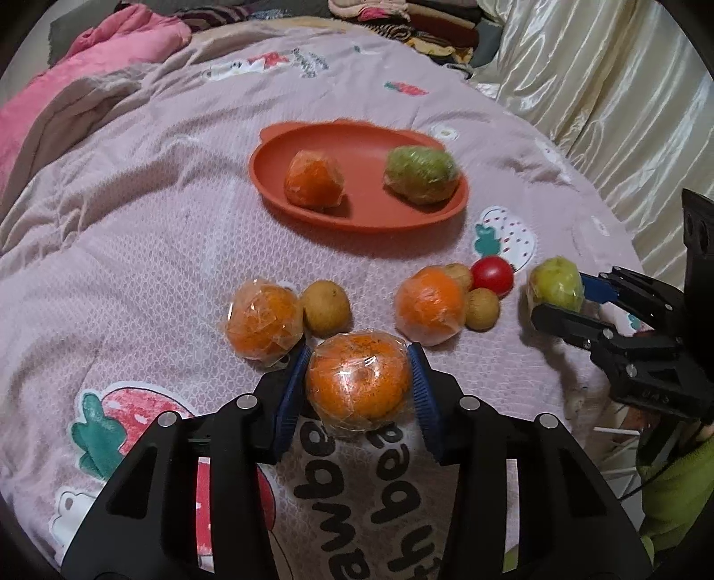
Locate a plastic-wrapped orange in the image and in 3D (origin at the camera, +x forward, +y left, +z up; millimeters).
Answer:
[359,381], at (92, -1, -34)

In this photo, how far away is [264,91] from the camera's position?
9.76 inches

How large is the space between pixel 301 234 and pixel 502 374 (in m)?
0.147

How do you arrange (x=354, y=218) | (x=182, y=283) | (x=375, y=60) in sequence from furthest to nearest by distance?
(x=375, y=60) → (x=354, y=218) → (x=182, y=283)

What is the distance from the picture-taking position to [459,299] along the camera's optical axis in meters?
0.135

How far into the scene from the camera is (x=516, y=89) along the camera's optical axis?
949mm

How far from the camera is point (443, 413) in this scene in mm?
74

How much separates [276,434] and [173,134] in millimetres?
253

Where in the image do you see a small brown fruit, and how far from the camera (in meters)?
[326,307], 0.132 meters

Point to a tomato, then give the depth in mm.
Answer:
(491, 275), 164 mm

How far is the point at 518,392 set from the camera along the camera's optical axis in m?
0.133

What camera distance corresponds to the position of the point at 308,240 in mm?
158

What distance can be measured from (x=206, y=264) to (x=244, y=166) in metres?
0.088

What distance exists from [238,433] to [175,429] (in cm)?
2.1

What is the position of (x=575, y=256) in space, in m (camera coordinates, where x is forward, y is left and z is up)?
(0.210, -0.218, 0.029)

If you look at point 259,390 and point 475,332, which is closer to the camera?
point 259,390

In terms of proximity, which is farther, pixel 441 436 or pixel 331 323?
pixel 331 323

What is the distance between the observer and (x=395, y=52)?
519 millimetres

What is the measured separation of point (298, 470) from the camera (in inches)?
3.82

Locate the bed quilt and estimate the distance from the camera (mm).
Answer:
[134, 249], 128 mm

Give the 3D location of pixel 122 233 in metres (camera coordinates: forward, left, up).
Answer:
(0.134, 0.159, 0.035)
